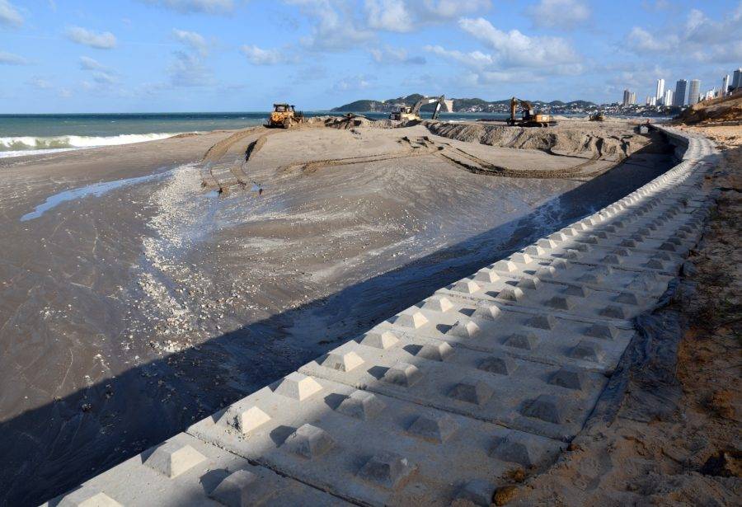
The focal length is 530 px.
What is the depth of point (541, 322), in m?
3.658
